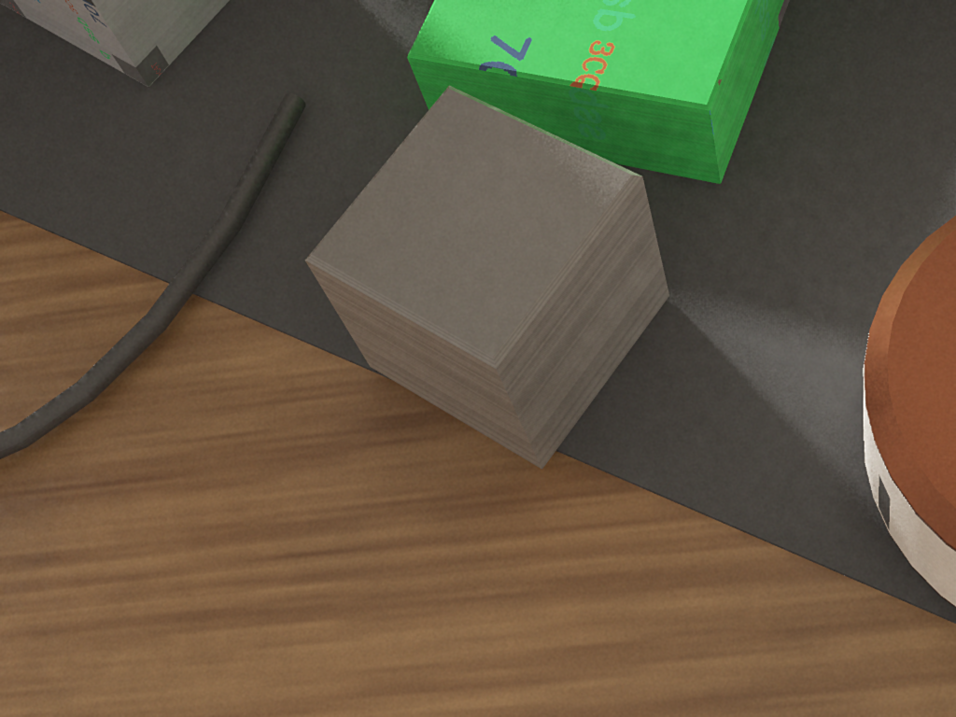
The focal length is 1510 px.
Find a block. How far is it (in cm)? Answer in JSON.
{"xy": [496, 272], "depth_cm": 27.8}
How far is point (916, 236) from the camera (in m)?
0.315
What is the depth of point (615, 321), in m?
0.303
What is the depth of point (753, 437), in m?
0.302
